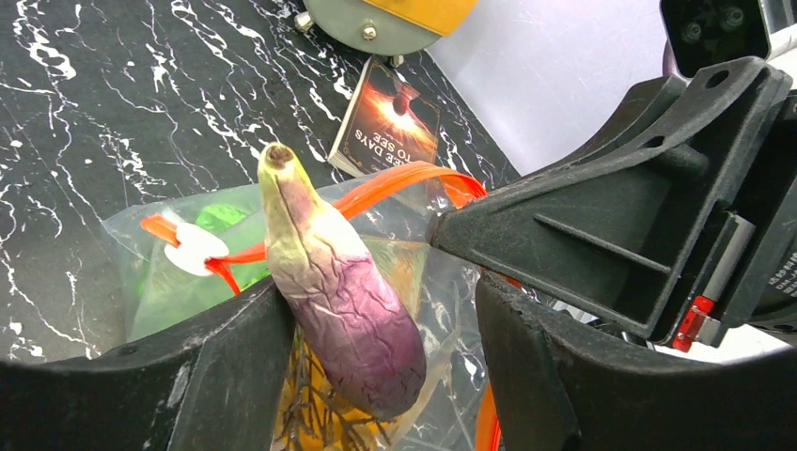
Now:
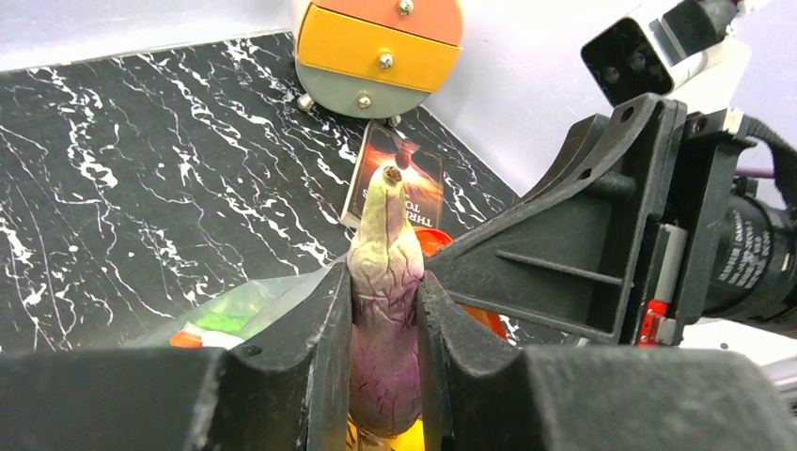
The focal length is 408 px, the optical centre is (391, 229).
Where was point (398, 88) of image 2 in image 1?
[407, 24]
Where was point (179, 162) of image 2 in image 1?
[153, 63]
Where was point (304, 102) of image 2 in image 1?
[301, 22]
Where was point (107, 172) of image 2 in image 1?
[64, 60]
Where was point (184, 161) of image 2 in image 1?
[159, 63]
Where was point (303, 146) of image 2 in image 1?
[295, 71]
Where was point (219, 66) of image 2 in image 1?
out of view
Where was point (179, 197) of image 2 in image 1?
[150, 105]
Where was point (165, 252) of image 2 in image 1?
[129, 164]
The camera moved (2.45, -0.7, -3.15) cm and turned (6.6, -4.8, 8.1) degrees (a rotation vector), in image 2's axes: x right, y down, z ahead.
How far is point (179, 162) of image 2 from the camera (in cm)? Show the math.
Match in image 1: (153, 63)
Lens distortion: small
Without the rotation = (153, 63) rotated by (-6.6, 4.8, -8.1) degrees = (188, 151)
Shift in y = 151 - 162 = -11 px
Pixels from centre = 151 - 229 = -78 px
Depth = (focal length * move down - pixels from centre * move ahead) / shift = (408 * (-0.7) - (-78) * (-3.15)) / (-11) = (-285.6 - 245.7) / (-11) = -531.3 / (-11) = 48.3 cm
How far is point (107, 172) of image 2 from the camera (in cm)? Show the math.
Match in image 1: (64, 60)
Lens distortion: small
Without the rotation = (64, 60) rotated by (-6.6, 4.8, -8.1) degrees = (111, 161)
Shift in y = 161 - 172 = -11 px
Pixels from centre = 161 - 229 = -68 px
Depth = (focal length * move down - pixels from centre * move ahead) / shift = (408 * (-0.7) - (-68) * (-3.15)) / (-11) = (-285.6 - 214.2) / (-11) = -499.8 / (-11) = 45.4 cm
